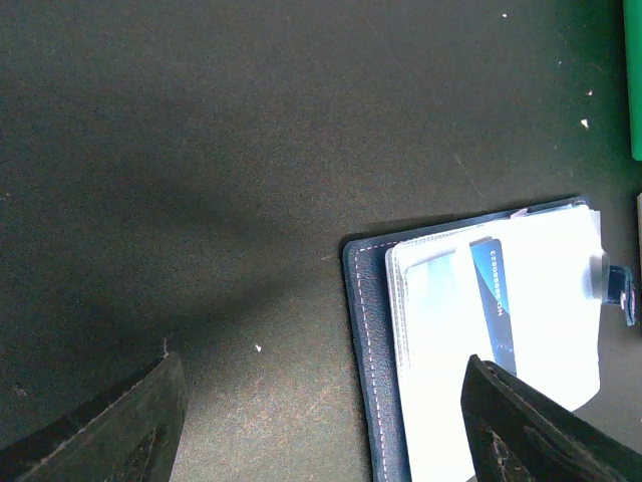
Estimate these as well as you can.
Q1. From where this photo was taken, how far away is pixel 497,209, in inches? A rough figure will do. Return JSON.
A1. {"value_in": 7}

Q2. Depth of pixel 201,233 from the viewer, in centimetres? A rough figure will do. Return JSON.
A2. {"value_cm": 11}

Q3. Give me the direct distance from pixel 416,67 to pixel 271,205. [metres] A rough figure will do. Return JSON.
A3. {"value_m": 0.08}

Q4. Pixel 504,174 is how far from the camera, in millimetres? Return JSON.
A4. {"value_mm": 177}

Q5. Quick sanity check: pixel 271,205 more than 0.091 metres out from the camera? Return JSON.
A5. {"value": true}

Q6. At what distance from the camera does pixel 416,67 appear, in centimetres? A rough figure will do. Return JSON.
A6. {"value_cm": 15}

